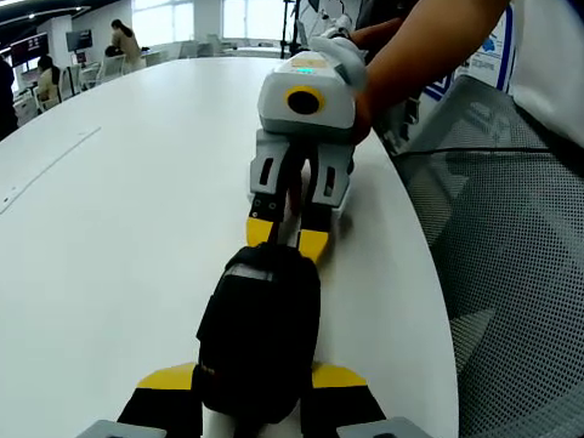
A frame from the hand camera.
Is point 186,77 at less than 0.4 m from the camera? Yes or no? No
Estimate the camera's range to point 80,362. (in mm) Around 113 mm
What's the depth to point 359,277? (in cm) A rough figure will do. Around 21 cm
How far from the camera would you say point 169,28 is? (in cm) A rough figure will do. Around 398 cm
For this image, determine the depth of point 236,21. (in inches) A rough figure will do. Around 163 in
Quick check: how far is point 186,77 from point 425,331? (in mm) Around 1055 mm
